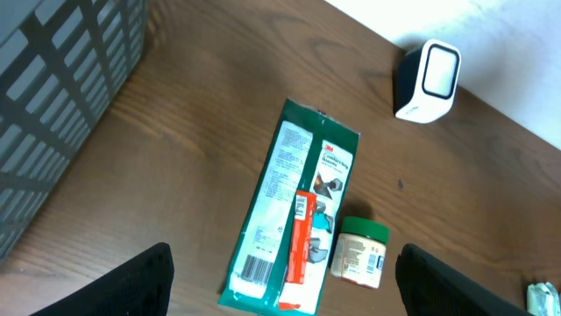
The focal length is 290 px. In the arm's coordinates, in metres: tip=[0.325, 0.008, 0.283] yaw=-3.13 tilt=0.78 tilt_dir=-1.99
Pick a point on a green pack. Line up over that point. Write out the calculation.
Green pack: pixel (312, 149)
Going straight down, the gripper lands at: (191, 234)
Error right in the picture ≈ 0.163 m
Error up in the picture ≈ 0.126 m
Picture right, in the arm's axes = (cos(yaw), sin(yaw)) = (cos(-3.13), sin(-3.13)) = (-1.000, -0.012)
Picture up, in the arm's axes = (-sin(yaw), cos(yaw)) = (0.012, -1.000)
Move = error right × picture right + error up × picture up = 0.163 × (-1.000, -0.012) + 0.126 × (0.012, -1.000) = (-0.161, -0.128) m
Goal = tip + move = (0.325, 0.008) + (-0.161, -0.128) = (0.164, -0.120) m
Distance to move = √((-0.161)² + (-0.128)²) = 0.206 m
Lined up before moving (within 0.02 m)? 0.206 ≥ 0.02, so no
